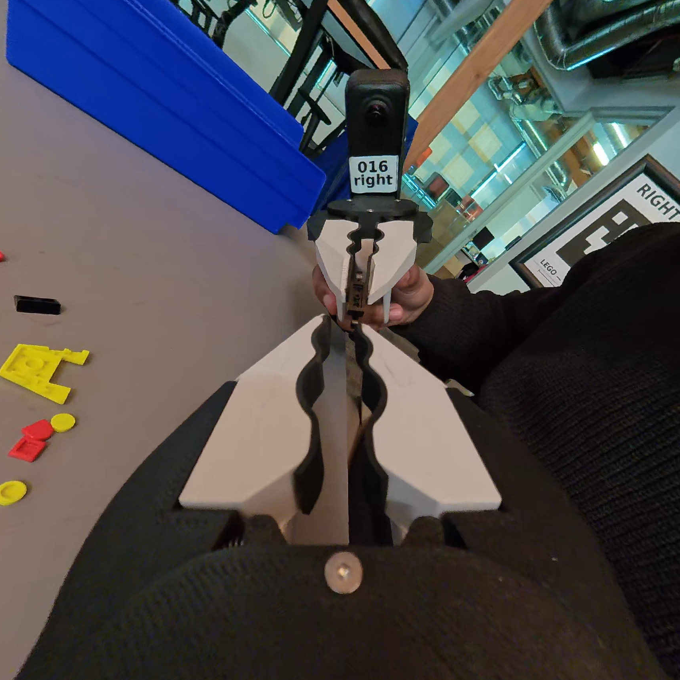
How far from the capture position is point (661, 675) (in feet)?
0.131

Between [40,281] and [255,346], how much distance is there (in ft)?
0.426

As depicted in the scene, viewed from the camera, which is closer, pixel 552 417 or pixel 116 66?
pixel 552 417

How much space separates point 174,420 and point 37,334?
0.075 metres

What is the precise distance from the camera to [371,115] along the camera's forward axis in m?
0.236

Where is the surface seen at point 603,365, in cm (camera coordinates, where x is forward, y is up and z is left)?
(22.7, -1.9, -19.3)

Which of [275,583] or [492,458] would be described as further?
[492,458]

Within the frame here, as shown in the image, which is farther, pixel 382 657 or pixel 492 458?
pixel 492 458

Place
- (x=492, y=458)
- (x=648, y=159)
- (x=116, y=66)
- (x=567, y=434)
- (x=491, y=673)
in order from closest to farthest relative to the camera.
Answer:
1. (x=491, y=673)
2. (x=492, y=458)
3. (x=567, y=434)
4. (x=116, y=66)
5. (x=648, y=159)

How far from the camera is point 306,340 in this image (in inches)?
4.58

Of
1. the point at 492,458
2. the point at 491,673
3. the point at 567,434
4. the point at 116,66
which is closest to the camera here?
the point at 491,673

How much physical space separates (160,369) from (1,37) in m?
0.373

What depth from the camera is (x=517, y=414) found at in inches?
10.25

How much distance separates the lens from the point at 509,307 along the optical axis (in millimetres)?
413

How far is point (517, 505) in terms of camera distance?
6.2cm

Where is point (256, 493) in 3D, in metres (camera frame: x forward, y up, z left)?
(0.064, -0.031, 0.017)

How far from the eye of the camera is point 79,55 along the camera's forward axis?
0.959ft

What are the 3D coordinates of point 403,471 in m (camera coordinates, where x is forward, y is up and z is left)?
(0.068, -0.029, -0.014)

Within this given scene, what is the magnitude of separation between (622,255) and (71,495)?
43.0 cm

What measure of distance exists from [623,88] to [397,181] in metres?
4.060

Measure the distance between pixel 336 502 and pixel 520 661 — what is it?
0.607 feet

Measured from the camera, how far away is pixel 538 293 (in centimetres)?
39.9

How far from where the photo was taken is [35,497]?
0.121m
